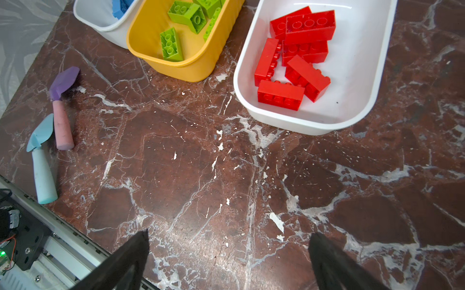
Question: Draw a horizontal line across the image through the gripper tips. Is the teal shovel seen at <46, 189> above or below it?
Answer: above

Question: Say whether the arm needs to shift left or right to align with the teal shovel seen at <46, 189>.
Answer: left

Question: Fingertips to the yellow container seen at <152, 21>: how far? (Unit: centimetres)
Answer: 38.4

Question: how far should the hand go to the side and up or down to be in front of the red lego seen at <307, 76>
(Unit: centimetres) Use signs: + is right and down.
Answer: [11.8, -6.5]

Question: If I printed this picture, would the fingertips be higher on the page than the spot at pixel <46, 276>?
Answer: yes

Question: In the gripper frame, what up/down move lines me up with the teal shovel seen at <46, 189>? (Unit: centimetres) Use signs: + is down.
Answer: 12.1

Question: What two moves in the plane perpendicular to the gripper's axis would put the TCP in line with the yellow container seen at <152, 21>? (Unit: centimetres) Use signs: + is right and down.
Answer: [-13.9, -14.7]

